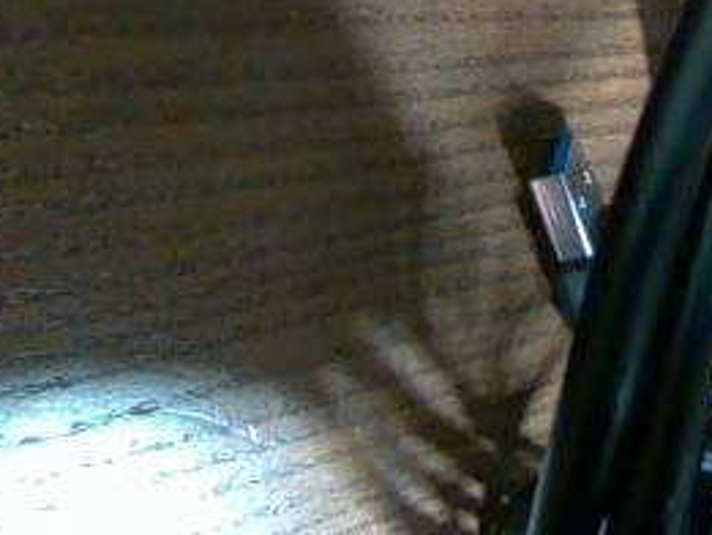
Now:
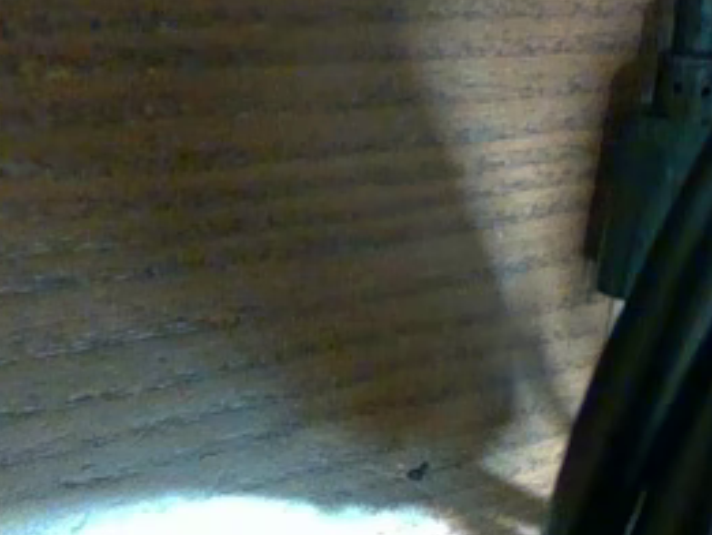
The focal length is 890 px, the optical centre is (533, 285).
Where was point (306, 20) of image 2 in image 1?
out of view
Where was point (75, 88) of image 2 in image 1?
out of view
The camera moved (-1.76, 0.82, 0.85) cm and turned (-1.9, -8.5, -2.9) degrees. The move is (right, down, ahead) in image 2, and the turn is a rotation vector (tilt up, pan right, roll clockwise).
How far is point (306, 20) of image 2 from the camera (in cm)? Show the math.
Match in image 1: out of view, so can't triangulate
Depth by eye: about 7.0 cm
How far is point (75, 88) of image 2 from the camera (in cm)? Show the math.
Match in image 1: out of view, so can't triangulate
Depth by eye: about 6.4 cm
